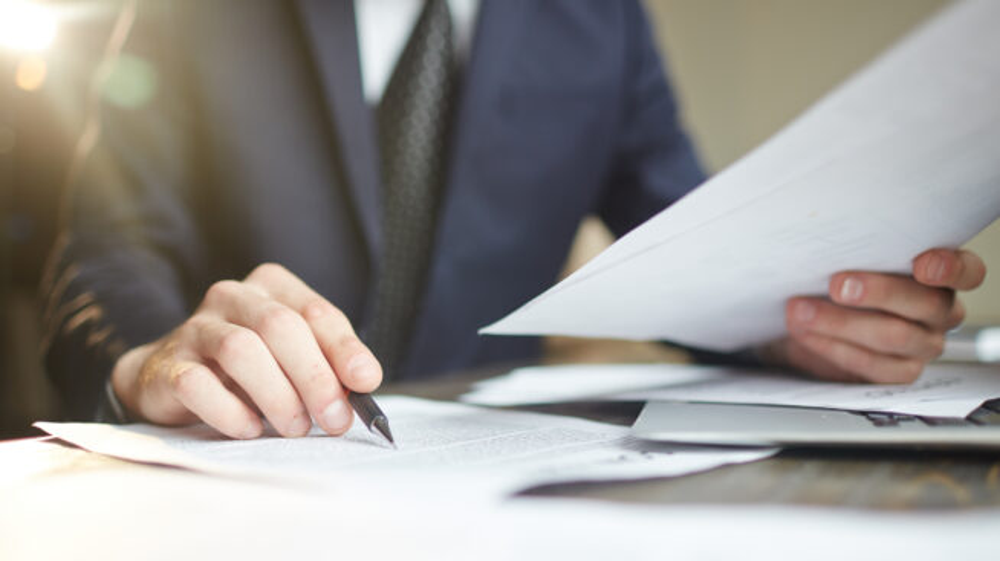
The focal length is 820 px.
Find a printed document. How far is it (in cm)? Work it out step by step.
Position in the image: (422, 451)
Endpoints: (43, 427), (771, 451)
Apparent span = √((771 - 43)² + (451 - 427)²) = 728 px
Real span ≈ 32.0 cm
Distance from the camera = focal length × real span / apparent span = 820 × 32.0 / 728 = 36.0 cm
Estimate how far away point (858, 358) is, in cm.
51.3
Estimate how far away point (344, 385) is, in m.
0.411
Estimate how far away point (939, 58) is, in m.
0.319
